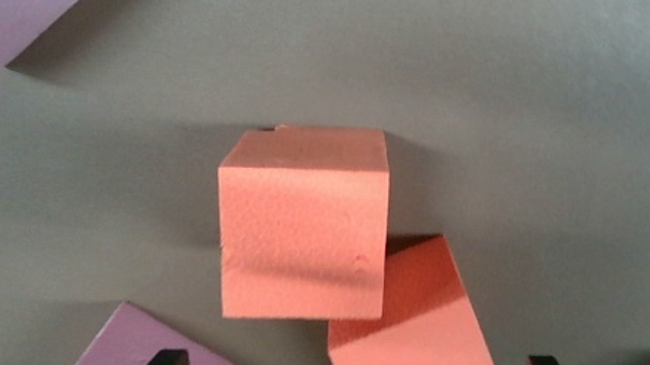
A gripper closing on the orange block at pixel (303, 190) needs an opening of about 0.058 metres.
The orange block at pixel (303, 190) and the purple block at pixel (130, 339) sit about 0.126 metres from each other.
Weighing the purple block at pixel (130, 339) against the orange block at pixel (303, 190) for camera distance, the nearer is the orange block.
